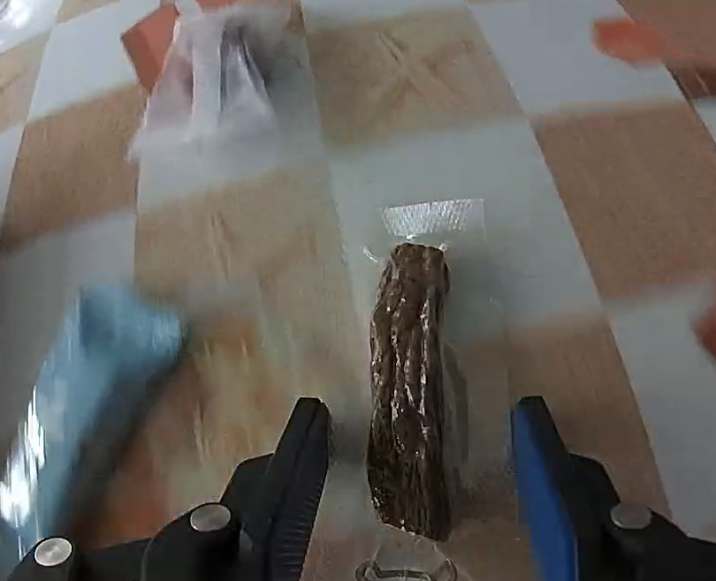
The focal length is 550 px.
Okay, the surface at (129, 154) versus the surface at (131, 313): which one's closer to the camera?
the surface at (131, 313)

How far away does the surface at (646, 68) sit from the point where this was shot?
about 0.163 meters

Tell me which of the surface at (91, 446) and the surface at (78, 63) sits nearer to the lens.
the surface at (91, 446)

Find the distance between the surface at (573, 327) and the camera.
about 0.130 meters

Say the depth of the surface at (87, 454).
about 0.121 meters

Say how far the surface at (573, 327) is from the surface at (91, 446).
about 0.126 meters

